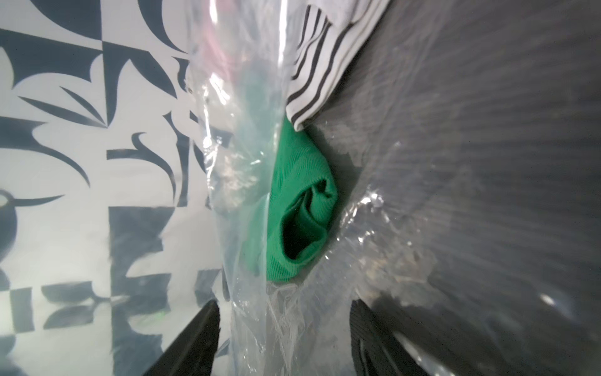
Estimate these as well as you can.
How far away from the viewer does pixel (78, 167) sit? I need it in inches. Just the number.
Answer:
17.6
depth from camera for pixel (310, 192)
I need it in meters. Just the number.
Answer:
0.123
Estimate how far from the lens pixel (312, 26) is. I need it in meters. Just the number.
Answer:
0.129
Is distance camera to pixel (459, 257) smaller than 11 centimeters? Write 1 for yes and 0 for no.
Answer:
1
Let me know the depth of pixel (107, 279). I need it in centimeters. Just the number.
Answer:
49.0
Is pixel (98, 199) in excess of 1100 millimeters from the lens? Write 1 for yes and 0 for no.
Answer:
0
